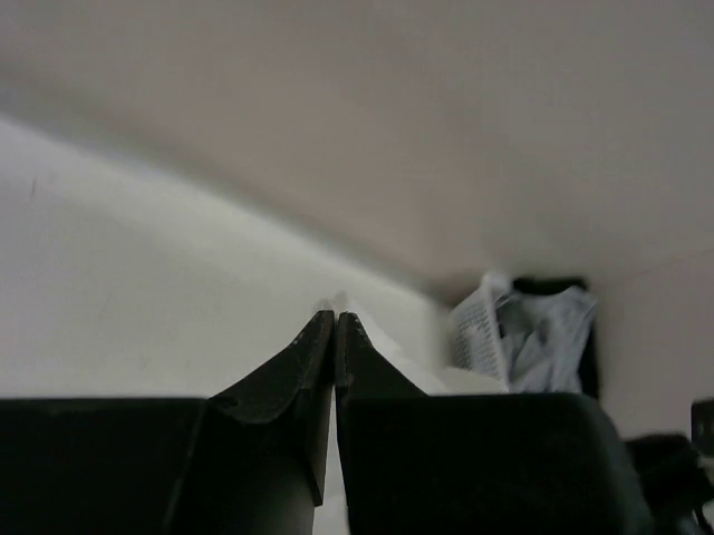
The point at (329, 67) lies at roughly 40.3 centimeters from the camera.
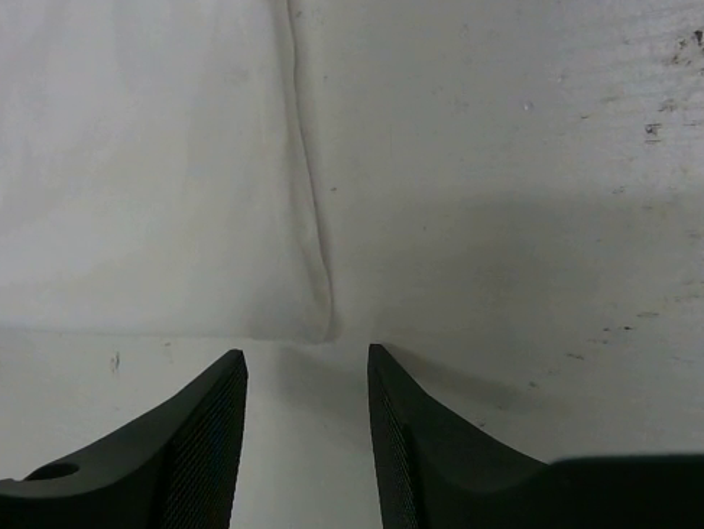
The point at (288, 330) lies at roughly 16.5 centimeters from the camera.
